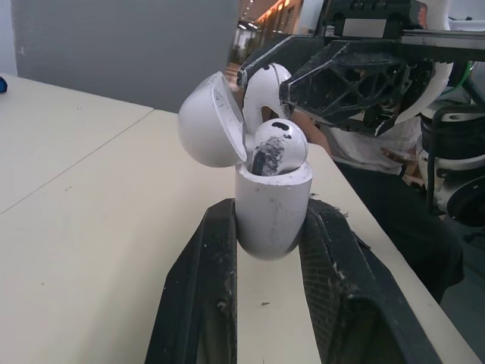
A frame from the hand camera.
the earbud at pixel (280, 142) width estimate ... 1.4 centimeters
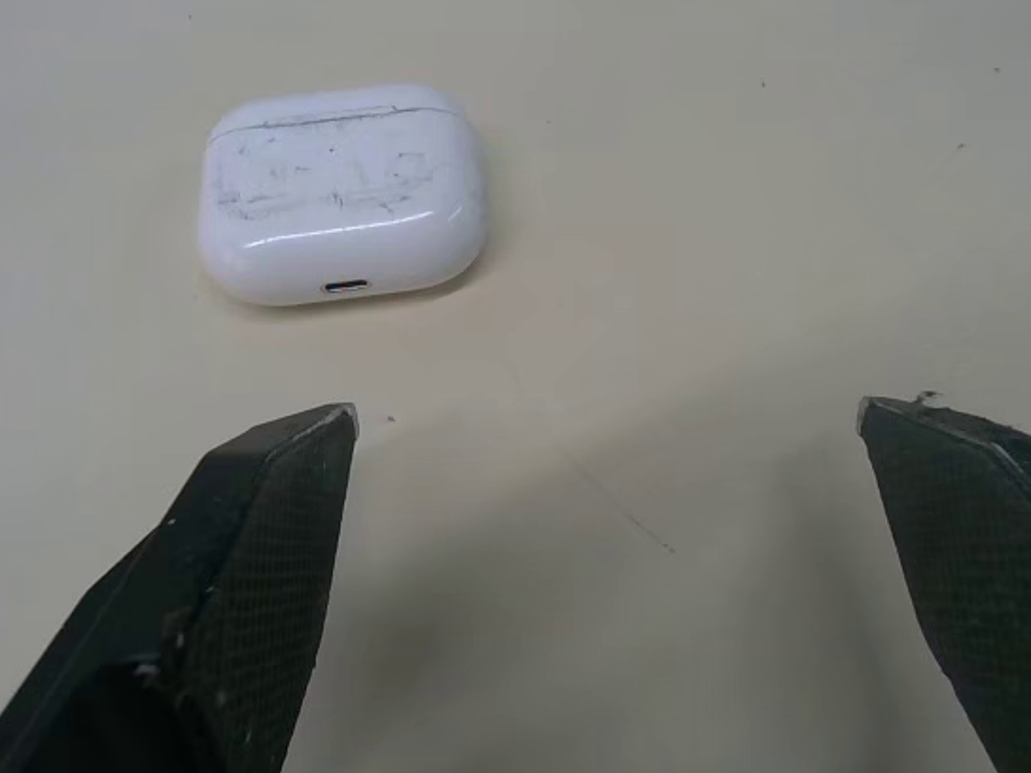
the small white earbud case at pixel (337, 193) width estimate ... 4.8 centimeters
